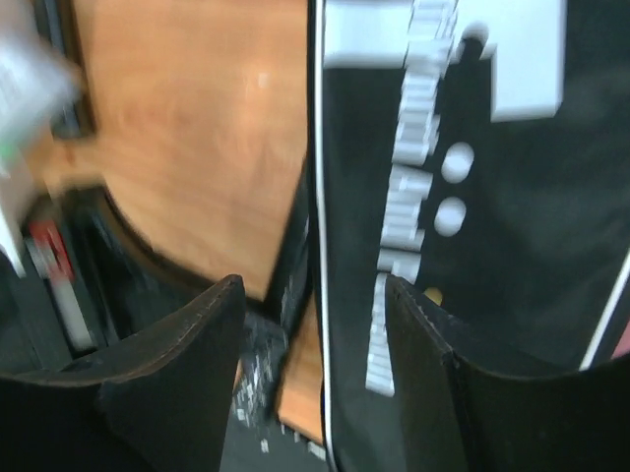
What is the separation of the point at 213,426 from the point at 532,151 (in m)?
0.160

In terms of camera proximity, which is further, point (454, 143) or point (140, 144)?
point (140, 144)

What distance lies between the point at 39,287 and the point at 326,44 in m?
0.159

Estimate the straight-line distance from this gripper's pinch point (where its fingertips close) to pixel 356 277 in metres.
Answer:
0.062

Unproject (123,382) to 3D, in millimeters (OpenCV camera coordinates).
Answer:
(-27, 20, 58)

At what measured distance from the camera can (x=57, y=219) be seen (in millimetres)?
161

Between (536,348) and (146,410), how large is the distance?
0.581ft

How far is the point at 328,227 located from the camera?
0.675 feet

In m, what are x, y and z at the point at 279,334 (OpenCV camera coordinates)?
(-0.019, 0.053, 0.227)

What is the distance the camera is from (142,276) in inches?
7.09

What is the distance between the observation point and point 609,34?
161 mm

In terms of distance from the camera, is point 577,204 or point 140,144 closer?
point 577,204

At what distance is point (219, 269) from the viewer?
299 mm

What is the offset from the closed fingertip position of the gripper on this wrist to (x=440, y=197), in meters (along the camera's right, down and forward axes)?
(0.063, -0.035, 0.041)

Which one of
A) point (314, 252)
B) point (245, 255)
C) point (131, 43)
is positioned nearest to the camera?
point (314, 252)

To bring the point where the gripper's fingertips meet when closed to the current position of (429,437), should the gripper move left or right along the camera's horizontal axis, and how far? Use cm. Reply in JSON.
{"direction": "right", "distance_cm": 3.0}

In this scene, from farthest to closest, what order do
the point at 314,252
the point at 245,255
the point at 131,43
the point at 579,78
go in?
the point at 131,43 → the point at 245,255 → the point at 314,252 → the point at 579,78

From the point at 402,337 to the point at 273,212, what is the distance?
6.96 inches

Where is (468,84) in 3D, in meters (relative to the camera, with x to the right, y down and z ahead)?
(0.067, -0.066, 0.182)

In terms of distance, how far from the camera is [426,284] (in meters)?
0.197

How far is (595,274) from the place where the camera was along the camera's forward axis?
177 mm

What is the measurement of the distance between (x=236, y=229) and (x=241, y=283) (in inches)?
5.99

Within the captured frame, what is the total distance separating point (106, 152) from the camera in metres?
0.338

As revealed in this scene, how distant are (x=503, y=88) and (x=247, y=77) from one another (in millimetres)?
166

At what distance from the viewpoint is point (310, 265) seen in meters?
0.221

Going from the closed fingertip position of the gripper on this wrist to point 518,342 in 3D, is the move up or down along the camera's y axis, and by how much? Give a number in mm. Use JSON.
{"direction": "down", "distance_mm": 31}
